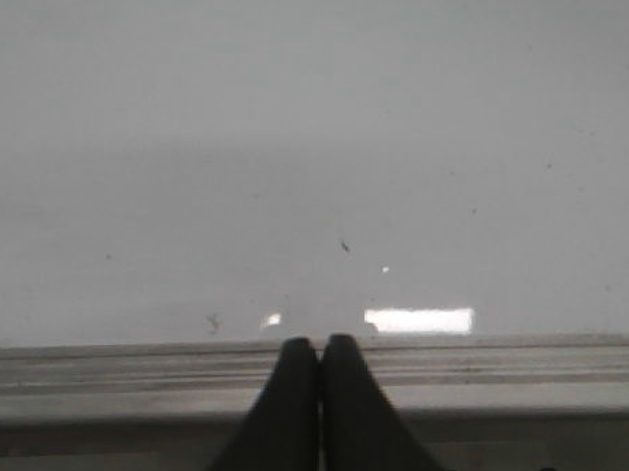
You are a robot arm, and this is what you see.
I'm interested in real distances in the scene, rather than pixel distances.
So how far is pixel (273,362) from pixel (548,152)?
Answer: 10 centimeters
depth of pixel (539,26)
Answer: 19 centimeters
Work out how much farther pixel (548,152) lies from the camera than pixel (307,408) does.
Answer: 10 centimeters
Is the camera more than 9 centimeters away from pixel (177,100)?
Answer: yes
